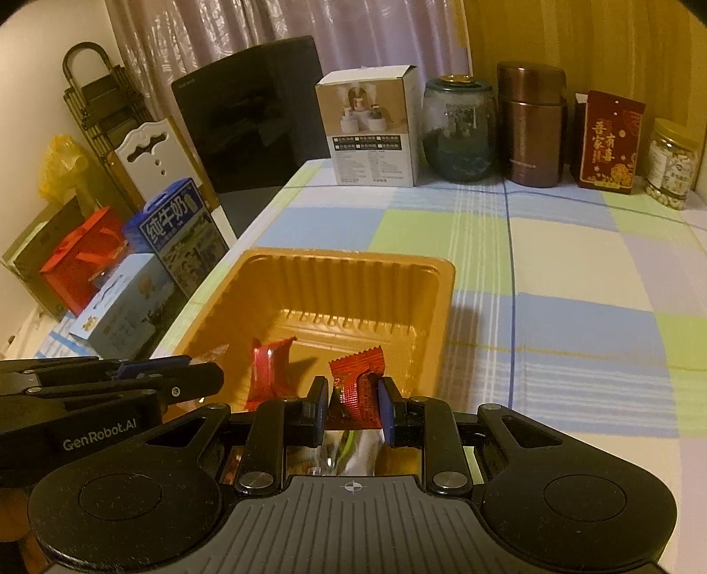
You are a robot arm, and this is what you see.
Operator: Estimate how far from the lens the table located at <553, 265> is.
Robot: 12.9 inches
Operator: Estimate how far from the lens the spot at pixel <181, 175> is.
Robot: 47.7 inches
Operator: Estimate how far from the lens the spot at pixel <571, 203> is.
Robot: 15.7 inches
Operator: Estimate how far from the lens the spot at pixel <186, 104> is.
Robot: 26.7 inches
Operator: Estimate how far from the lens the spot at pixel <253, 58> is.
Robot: 21.8 inches
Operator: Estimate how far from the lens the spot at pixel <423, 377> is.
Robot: 8.0 inches
